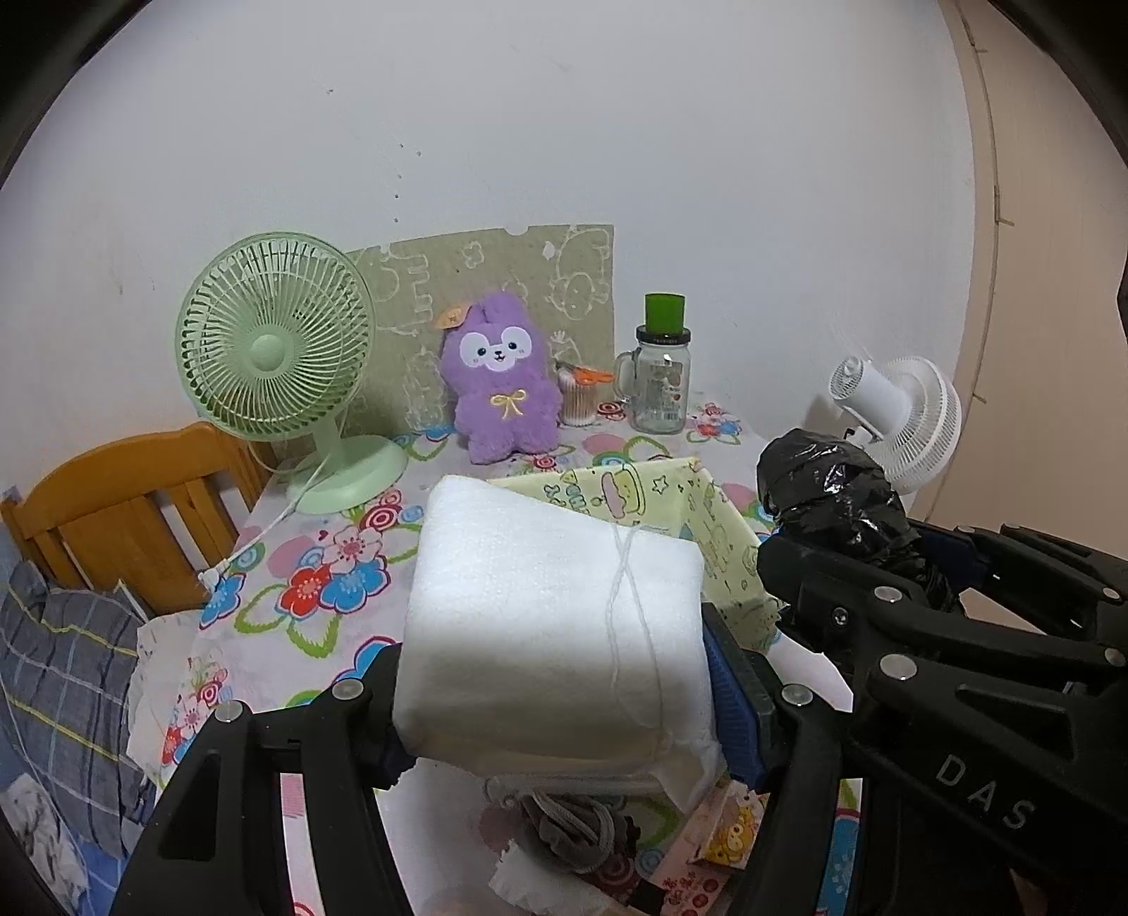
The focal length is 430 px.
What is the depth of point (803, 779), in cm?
5.0
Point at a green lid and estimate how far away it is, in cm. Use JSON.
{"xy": [663, 306], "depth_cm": 49.1}
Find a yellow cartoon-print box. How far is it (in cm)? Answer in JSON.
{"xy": [675, 497], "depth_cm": 34.0}
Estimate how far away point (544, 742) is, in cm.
7.2
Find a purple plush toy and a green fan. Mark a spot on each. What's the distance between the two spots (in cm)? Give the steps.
Purple plush toy: at (507, 411), depth ≈ 50.6 cm
Green fan: at (276, 325), depth ≈ 30.0 cm
Difference across the image ≈ 19.4 cm
Depth difference = 50.6 - 30.0 = 20.6 cm
Distance = √(difference across the image² + depth difference²) = √(19.4² + 20.6²) = 28.3 cm
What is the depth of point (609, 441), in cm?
56.2
